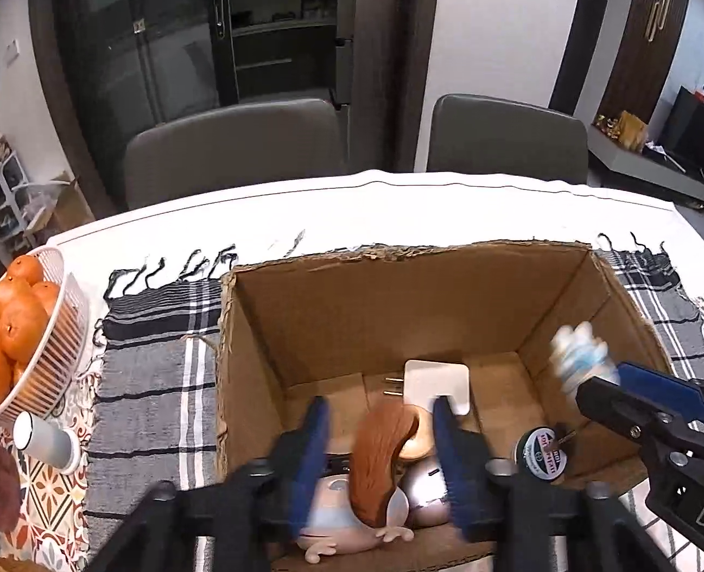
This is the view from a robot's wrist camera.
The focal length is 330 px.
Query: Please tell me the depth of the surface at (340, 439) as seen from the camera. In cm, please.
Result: 24.0 centimeters
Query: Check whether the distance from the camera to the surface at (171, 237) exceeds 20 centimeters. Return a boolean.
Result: true
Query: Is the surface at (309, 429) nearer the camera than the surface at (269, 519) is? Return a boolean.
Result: false
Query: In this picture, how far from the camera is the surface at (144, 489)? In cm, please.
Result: 21.2 centimeters
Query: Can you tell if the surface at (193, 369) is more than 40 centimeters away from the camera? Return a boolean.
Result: false
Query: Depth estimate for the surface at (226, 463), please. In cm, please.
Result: 10.3 centimeters
